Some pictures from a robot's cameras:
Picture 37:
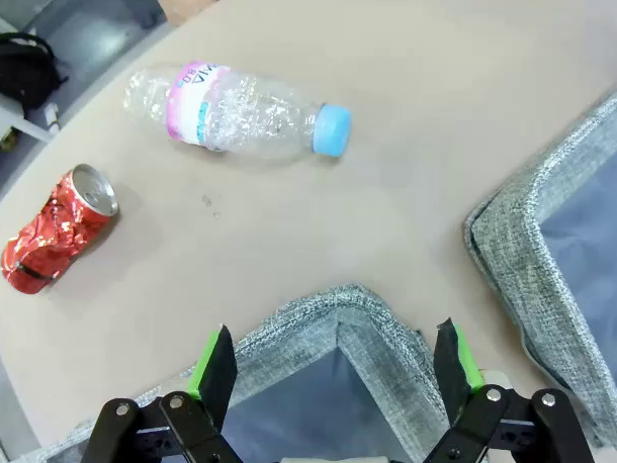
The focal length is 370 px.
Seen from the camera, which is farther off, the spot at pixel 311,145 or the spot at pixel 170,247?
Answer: the spot at pixel 170,247
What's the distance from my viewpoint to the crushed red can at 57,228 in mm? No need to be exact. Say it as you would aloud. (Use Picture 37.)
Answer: two hundred thirty-eight millimetres
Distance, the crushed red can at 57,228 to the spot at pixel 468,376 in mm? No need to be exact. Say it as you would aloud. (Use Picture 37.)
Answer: two hundred eighty-five millimetres
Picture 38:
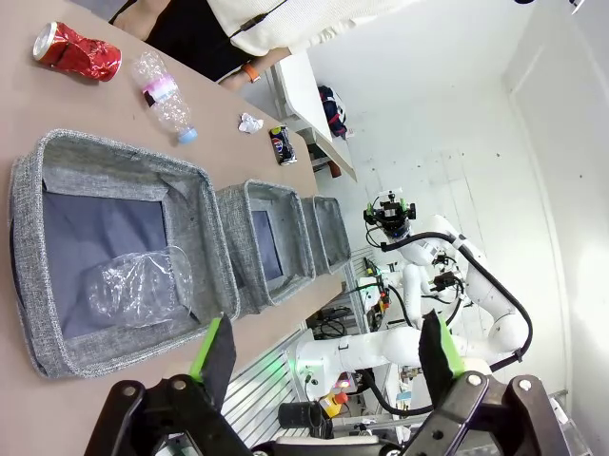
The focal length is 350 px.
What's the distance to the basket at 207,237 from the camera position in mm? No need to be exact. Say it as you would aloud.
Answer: four hundred eighty-seven millimetres
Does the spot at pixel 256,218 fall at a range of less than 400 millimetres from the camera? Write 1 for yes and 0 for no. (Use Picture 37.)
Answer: 1
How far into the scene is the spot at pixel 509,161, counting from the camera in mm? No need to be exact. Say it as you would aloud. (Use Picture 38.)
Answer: three thousand two hundred seventeen millimetres
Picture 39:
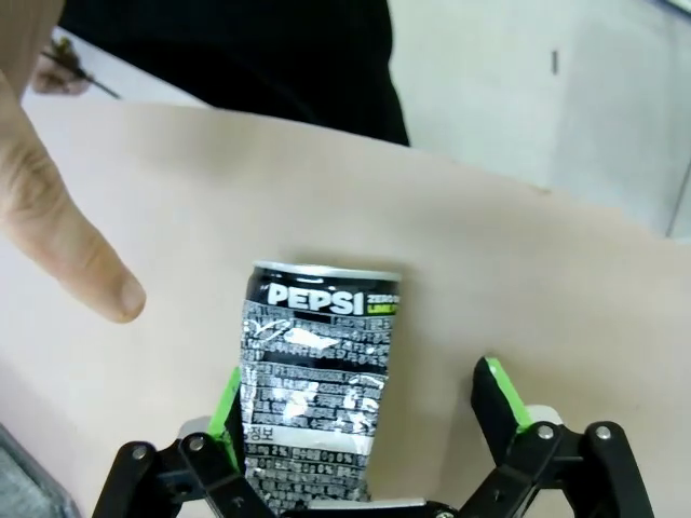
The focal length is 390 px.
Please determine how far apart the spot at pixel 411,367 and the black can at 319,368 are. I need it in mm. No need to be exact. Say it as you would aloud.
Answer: forty-eight millimetres
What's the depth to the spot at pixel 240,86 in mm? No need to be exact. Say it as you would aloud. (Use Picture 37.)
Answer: two hundred twenty-six millimetres
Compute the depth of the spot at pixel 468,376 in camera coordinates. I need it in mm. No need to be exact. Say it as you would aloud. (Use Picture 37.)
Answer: ninety-five millimetres
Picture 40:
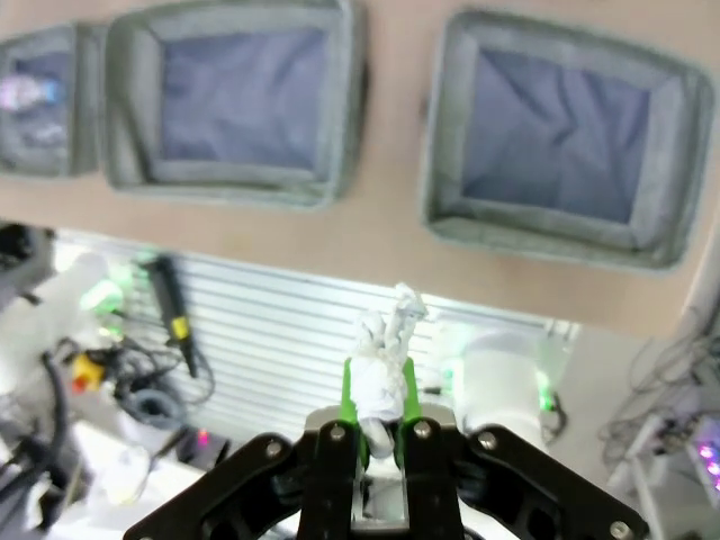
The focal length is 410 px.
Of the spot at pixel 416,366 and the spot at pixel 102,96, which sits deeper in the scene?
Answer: the spot at pixel 416,366
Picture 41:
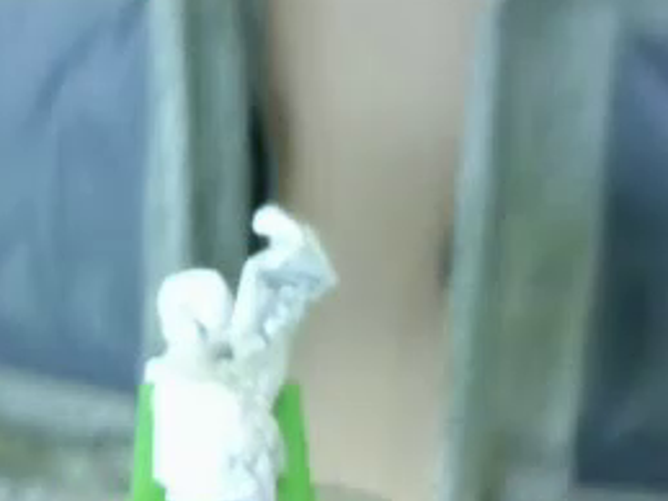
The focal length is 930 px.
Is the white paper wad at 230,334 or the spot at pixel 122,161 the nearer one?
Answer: the white paper wad at 230,334
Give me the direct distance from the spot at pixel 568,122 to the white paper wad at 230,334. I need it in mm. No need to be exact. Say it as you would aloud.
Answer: one hundred seventy-nine millimetres
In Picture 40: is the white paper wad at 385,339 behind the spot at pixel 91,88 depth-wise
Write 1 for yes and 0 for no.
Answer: 0
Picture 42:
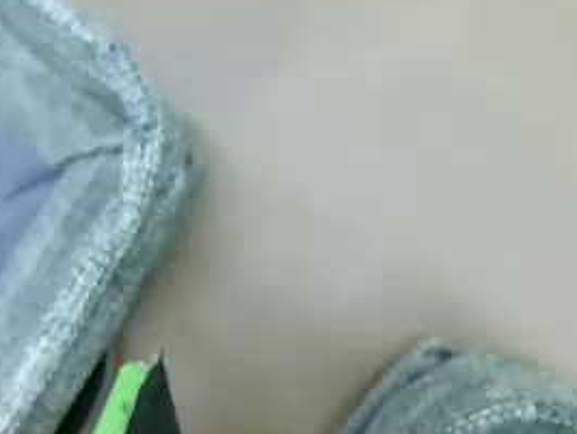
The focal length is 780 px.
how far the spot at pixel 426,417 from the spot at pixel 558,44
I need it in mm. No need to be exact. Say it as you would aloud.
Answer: one hundred forty-five millimetres
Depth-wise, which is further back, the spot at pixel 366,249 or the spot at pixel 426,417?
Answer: the spot at pixel 366,249
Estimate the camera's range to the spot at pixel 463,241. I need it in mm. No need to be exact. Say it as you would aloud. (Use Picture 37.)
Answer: two hundred twenty-nine millimetres
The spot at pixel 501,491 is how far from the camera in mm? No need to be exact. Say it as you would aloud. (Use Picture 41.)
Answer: three hundred seventeen millimetres
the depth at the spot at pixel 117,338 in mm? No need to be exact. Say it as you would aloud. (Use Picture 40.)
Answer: seven hundred fifty-five millimetres
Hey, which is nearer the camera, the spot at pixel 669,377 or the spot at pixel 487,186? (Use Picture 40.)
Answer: the spot at pixel 487,186
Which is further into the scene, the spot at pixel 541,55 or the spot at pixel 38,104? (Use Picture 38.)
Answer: the spot at pixel 541,55
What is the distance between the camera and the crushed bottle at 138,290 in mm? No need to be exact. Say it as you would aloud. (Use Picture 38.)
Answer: three hundred eighty-six millimetres
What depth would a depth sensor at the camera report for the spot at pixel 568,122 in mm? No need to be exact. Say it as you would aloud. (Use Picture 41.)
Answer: two hundred eighty-eight millimetres
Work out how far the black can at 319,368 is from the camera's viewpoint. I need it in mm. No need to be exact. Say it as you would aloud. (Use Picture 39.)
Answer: one hundred fifteen millimetres
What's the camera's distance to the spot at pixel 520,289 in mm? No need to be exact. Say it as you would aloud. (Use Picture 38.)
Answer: three thousand two hundred forty-four millimetres
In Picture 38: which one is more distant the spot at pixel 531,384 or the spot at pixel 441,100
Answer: the spot at pixel 441,100
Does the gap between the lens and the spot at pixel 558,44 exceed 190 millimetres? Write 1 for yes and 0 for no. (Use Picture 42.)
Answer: 1
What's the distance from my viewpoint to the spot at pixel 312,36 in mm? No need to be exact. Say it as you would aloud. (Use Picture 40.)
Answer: three hundred eighty-three millimetres
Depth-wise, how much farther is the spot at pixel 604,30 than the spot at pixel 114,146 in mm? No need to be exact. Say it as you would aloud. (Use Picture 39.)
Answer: seven hundred ten millimetres
